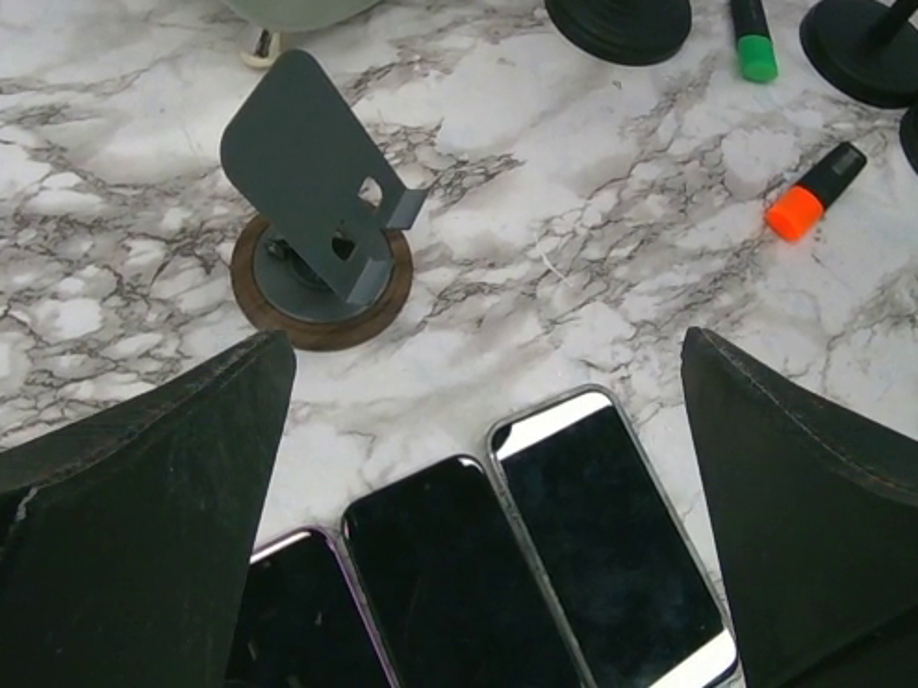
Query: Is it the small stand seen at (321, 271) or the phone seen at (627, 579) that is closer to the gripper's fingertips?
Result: the small stand
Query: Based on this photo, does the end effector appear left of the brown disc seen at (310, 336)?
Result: no
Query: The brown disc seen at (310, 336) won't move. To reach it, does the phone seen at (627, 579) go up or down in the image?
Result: up
